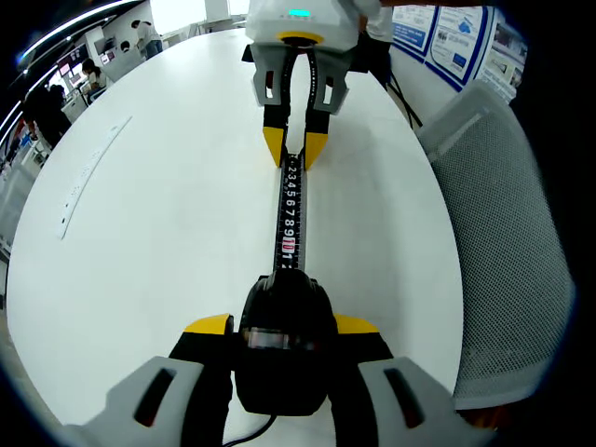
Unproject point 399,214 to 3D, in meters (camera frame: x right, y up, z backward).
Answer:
(0.118, 0.014, -0.191)

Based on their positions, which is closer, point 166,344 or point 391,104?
point 166,344

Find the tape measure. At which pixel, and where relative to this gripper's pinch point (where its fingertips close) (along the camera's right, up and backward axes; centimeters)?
(284, 368), offset (-0.6, 0.5, 5.4)

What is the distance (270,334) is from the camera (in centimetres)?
6.8

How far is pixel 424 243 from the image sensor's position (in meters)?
0.178

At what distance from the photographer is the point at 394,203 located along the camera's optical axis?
0.648ft

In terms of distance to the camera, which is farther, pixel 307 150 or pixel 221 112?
pixel 221 112

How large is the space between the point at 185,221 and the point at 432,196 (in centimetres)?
29.5

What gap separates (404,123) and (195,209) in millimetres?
366

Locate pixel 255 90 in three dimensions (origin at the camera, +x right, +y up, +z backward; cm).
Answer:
(-3.3, 12.8, -14.9)

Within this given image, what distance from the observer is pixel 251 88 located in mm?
300

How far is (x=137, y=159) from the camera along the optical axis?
21.3 centimetres

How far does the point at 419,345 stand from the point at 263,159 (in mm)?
257

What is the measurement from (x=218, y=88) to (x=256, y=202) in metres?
0.305

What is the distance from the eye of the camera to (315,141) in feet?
0.581

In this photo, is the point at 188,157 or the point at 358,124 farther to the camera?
the point at 358,124

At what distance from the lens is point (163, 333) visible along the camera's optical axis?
12.7 centimetres

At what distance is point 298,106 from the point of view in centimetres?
27.1
